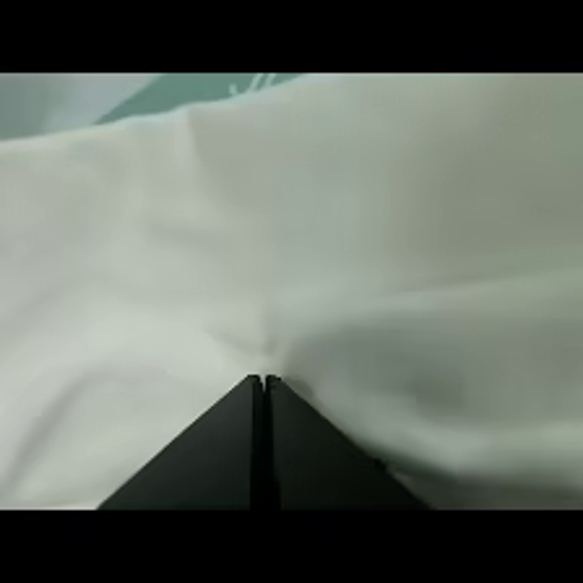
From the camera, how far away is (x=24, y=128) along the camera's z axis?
173 millimetres

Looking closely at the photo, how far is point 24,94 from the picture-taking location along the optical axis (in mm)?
172

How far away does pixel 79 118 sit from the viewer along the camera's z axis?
181 mm

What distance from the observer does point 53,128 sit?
17.7 cm
